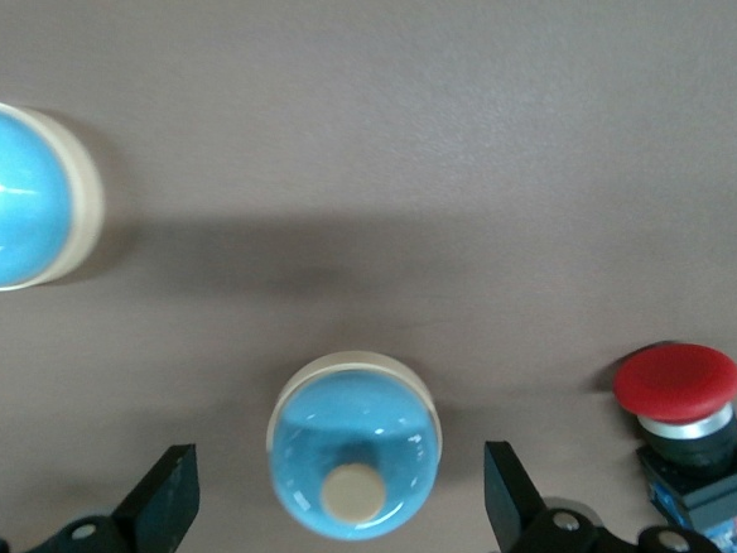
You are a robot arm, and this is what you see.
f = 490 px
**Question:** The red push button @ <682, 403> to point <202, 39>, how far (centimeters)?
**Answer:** As the crow flies, the red push button @ <682, 403> to point <202, 39> is 19.7cm.

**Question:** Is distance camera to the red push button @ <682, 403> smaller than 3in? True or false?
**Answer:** False

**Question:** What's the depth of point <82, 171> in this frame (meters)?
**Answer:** Point <82, 171> is at a depth of 0.166m.

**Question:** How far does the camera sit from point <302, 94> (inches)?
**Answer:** From where the picture was taken, point <302, 94> is about 6.5in away.

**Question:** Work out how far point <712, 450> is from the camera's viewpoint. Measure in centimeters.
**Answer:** In camera coordinates, point <712, 450> has a depth of 16.0cm.

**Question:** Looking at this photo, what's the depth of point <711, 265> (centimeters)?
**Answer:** In camera coordinates, point <711, 265> has a depth of 17.6cm.

